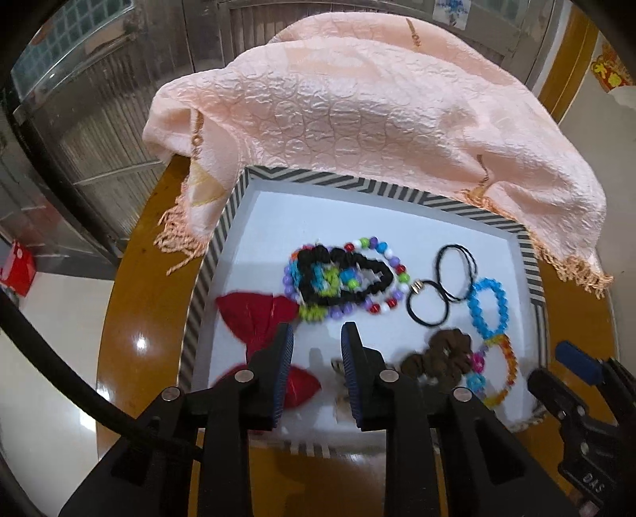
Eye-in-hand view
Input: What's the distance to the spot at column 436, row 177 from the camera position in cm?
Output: 26.7 cm
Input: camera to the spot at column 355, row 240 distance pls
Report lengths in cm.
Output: 22.1 cm
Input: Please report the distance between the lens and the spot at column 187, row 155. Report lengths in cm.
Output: 20.3 cm
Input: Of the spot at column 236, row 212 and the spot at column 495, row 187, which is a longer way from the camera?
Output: the spot at column 495, row 187
